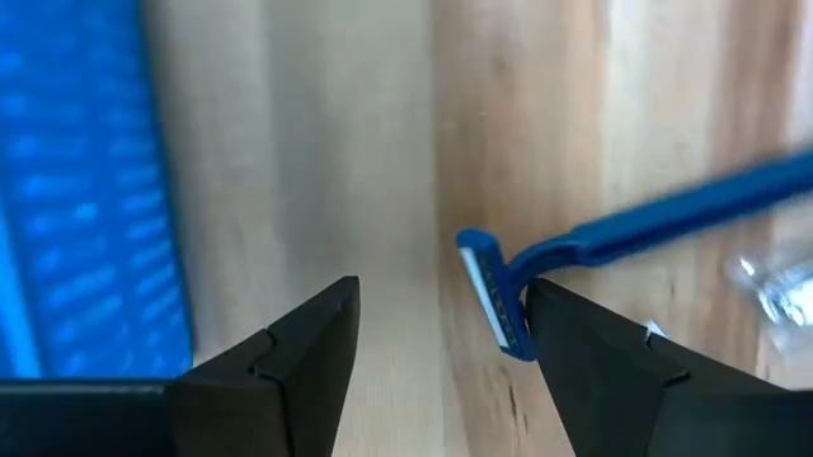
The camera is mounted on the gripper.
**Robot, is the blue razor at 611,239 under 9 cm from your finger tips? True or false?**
true

